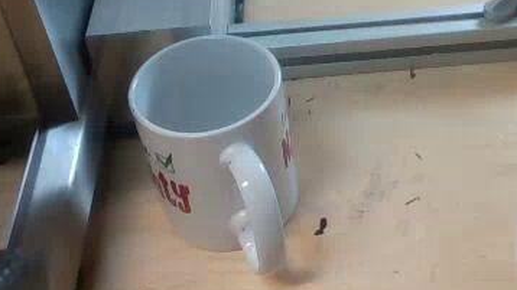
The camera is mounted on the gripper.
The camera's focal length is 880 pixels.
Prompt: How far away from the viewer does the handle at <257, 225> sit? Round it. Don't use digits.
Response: forty-four centimetres

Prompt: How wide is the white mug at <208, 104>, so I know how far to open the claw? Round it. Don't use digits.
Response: seven centimetres

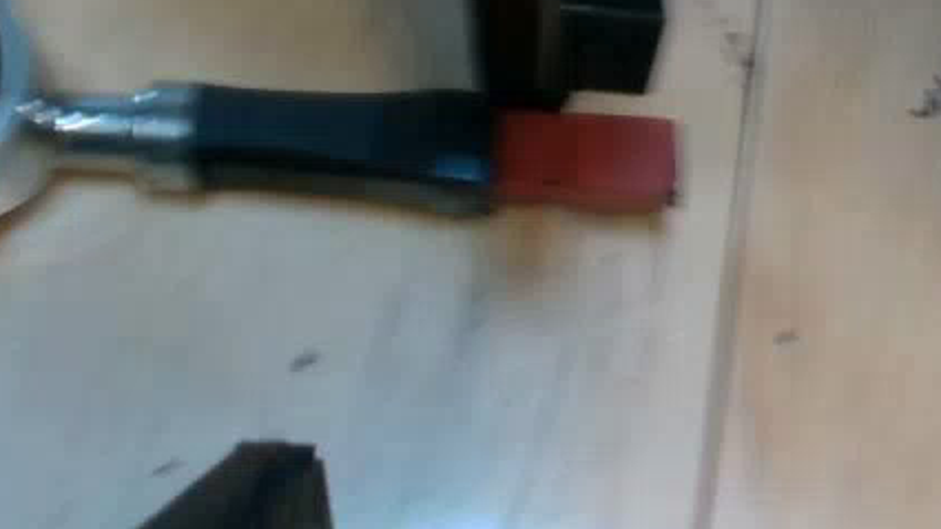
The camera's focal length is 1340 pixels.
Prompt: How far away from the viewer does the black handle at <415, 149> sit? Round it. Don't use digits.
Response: thirty-three centimetres

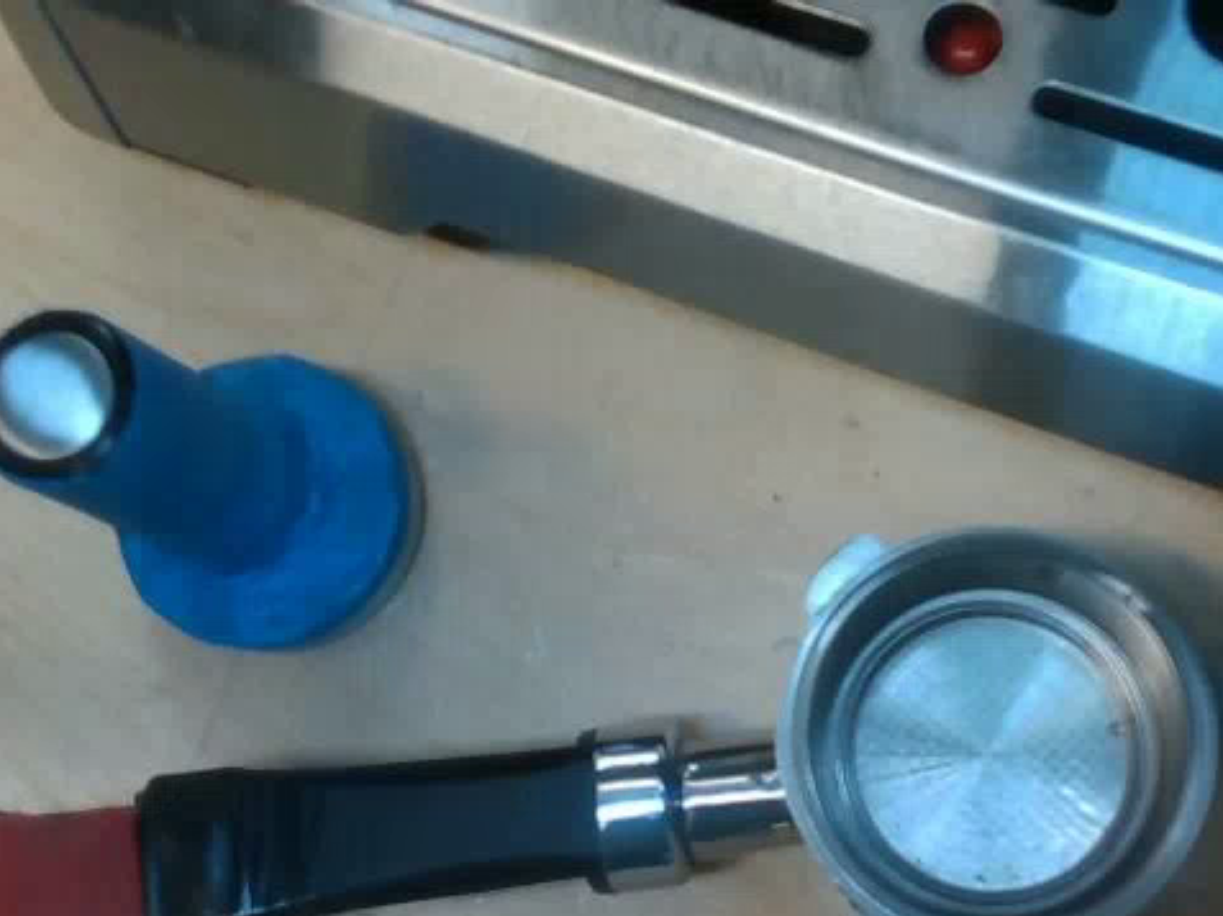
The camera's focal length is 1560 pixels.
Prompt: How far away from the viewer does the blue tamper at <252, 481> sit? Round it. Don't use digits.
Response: twenty-four centimetres

